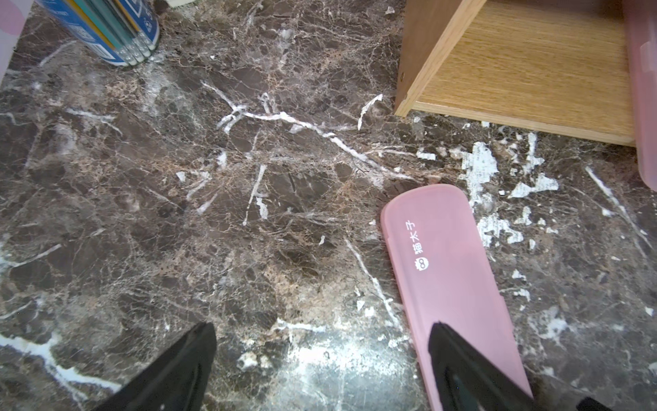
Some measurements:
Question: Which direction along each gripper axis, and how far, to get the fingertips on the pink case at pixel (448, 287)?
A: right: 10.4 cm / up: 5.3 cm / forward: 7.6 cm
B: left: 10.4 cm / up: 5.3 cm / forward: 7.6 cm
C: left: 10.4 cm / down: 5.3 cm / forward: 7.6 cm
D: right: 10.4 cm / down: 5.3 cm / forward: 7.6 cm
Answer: D: right: 10.4 cm / down: 5.3 cm / forward: 7.6 cm

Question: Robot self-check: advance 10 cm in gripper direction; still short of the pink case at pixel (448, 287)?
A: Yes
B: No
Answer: B: No

